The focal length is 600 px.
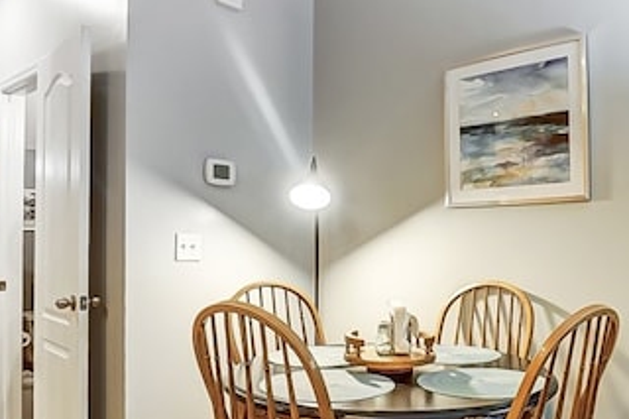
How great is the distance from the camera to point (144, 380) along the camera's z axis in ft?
8.44

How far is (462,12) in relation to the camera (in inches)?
106

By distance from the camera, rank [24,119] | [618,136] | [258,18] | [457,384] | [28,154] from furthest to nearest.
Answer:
[28,154] > [24,119] > [258,18] > [618,136] > [457,384]

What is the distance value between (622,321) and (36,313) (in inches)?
103

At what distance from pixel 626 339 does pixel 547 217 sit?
0.57 metres

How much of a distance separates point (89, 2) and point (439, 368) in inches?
89.7

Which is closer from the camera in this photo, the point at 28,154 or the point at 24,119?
the point at 24,119

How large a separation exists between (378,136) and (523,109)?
0.80 meters

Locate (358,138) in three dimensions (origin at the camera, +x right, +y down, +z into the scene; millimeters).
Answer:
(240, -350, 3112)

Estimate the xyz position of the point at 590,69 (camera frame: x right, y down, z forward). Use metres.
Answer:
(1.05, -0.53, 2.24)

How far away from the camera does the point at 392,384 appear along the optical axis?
5.48 ft

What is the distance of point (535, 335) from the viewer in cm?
229

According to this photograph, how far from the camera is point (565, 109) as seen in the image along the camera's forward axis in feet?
7.48

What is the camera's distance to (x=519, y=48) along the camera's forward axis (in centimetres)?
246

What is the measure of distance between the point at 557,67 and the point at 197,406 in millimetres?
2116

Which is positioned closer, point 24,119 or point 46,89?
point 46,89

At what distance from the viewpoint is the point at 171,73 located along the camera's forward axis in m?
2.80

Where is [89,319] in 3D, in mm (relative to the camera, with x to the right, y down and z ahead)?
(-958, 489, 2704)

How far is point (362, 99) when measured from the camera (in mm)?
3114

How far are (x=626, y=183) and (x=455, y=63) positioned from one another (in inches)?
37.9

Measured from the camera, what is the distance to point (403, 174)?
2886mm

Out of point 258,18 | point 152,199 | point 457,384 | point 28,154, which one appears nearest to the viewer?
point 457,384

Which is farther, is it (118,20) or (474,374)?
(118,20)
